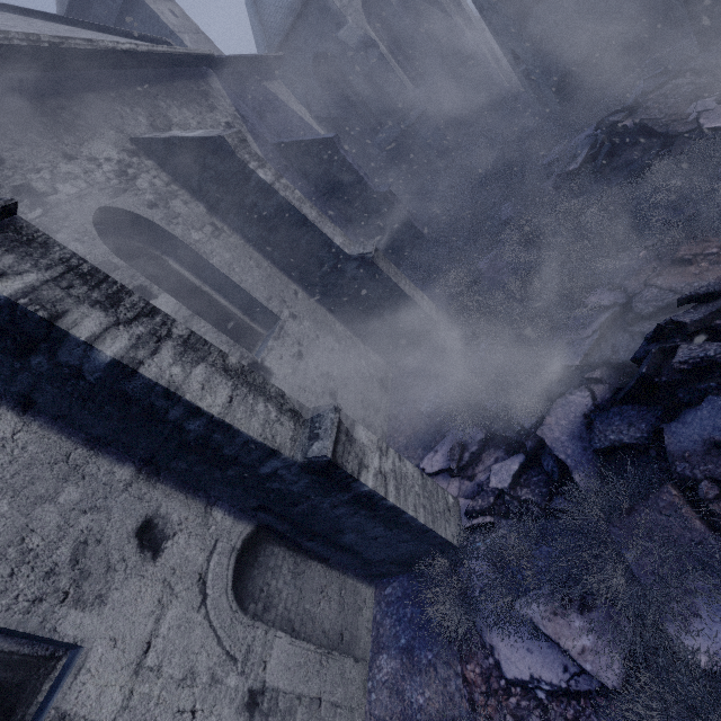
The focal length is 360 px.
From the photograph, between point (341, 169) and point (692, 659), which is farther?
point (341, 169)

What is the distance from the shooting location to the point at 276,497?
3.56 meters

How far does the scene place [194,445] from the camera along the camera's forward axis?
313 centimetres

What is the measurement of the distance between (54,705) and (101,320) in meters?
2.54

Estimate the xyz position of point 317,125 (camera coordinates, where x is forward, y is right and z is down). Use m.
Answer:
(14.26, -1.72, -9.29)

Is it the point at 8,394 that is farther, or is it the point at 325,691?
the point at 325,691

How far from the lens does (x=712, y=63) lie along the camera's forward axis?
5.30 metres

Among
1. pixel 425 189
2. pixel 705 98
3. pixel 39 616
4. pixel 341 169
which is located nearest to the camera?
pixel 39 616

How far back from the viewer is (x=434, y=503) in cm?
388

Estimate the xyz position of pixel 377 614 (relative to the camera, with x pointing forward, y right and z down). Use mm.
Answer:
(4320, 209, 3044)

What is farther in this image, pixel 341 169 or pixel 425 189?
pixel 425 189

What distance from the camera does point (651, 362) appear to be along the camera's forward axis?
2.99m

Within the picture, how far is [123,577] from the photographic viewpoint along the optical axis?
2898 mm

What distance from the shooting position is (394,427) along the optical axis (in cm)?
642

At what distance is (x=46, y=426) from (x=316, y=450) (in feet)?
7.45

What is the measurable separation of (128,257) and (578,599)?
6.21 m

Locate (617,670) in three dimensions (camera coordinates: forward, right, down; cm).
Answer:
(243, 174, 209)

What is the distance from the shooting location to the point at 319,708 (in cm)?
344

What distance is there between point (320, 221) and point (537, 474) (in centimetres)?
513

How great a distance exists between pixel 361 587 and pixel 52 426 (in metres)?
3.72

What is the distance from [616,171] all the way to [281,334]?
19.3 ft

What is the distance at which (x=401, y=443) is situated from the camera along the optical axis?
6008mm

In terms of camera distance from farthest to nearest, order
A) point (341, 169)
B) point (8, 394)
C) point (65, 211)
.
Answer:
point (341, 169), point (65, 211), point (8, 394)
